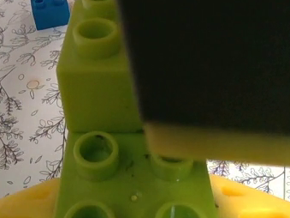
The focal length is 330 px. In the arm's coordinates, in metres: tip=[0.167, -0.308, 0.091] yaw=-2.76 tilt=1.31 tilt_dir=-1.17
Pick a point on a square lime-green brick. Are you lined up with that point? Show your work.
Square lime-green brick: pixel (95, 67)
Spot straight below the gripper: (134, 193)
Error right in the image ≈ -0.006 m
Error up in the image ≈ 0.002 m
Image right, in the arm's axes = (cos(yaw), sin(yaw)) = (cos(-2.76), sin(-2.76)) = (-0.928, -0.372)
Image up, in the arm's axes = (-sin(yaw), cos(yaw)) = (0.372, -0.928)
Move = error right * image right + error up * image up = -0.006 * (-0.928, -0.372) + 0.002 * (0.372, -0.928) = (0.006, 0.000) m
Target = tip + move = (0.167, -0.308) + (0.006, 0.000) = (0.173, -0.308) m
Distance to move = sqrt(0.006^2 + 0.000^2) = 0.006 m
Lined up (within 0.02 m)? 0.006 < 0.02, so yes
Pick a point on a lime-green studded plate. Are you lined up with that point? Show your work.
Lime-green studded plate: pixel (133, 208)
Spot straight below the gripper: (134, 193)
Error right in the image ≈ 0.001 m
Error up in the image ≈ -0.018 m
Image right, in the arm's axes = (cos(yaw), sin(yaw)) = (cos(-2.76), sin(-2.76)) = (-0.928, -0.372)
Image up, in the arm's axes = (-sin(yaw), cos(yaw)) = (0.372, -0.928)
Move = error right * image right + error up * image up = 0.001 * (-0.928, -0.372) + (-0.018) * (0.372, -0.928) = (-0.008, 0.016) m
Target = tip + move = (0.167, -0.308) + (-0.008, 0.016) = (0.159, -0.292) m
Distance to move = sqrt((-0.008)^2 + 0.016^2) = 0.018 m
Lined up (within 0.02 m)? 0.018 < 0.02, so yes
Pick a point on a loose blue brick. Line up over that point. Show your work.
Loose blue brick: pixel (49, 8)
Spot straight below the gripper: (134, 193)
Error right in the image ≈ -0.074 m
Error up in the image ≈ 0.204 m
Image right, in the arm's axes = (cos(yaw), sin(yaw)) = (cos(-2.76), sin(-2.76)) = (-0.928, -0.372)
Image up, in the arm's axes = (-sin(yaw), cos(yaw)) = (0.372, -0.928)
Move = error right * image right + error up * image up = -0.074 * (-0.928, -0.372) + 0.204 * (0.372, -0.928) = (0.145, -0.162) m
Target = tip + move = (0.167, -0.308) + (0.145, -0.162) = (0.312, -0.470) m
Distance to move = sqrt(0.145^2 + (-0.162)^2) = 0.217 m
Lined up before the move (within 0.02 m)? 0.217 >= 0.02, so no
